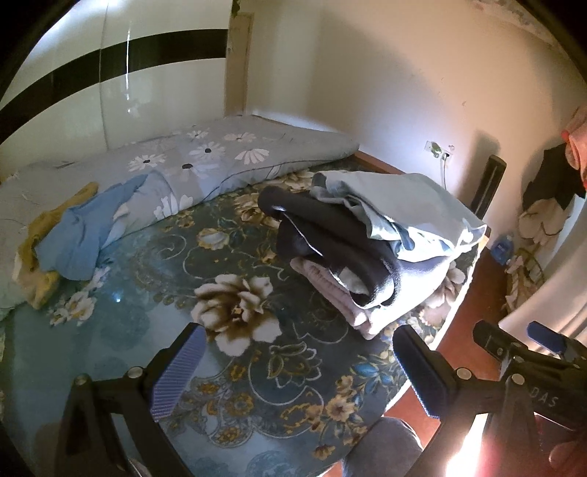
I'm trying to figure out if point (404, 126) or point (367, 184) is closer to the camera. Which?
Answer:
point (367, 184)
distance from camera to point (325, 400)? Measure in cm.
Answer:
28.5
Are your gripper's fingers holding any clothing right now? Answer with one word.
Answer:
No
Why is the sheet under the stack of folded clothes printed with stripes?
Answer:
The sheet isn't striped; it has a floral print.
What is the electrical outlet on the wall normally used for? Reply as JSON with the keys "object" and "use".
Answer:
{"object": "electrical outlet", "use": "supplying power to plugged-in devices"}
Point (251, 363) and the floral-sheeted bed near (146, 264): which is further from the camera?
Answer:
floral-sheeted bed near (146, 264)
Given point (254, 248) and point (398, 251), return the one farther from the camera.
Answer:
point (254, 248)
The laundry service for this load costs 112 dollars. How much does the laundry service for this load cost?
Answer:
112 dollars
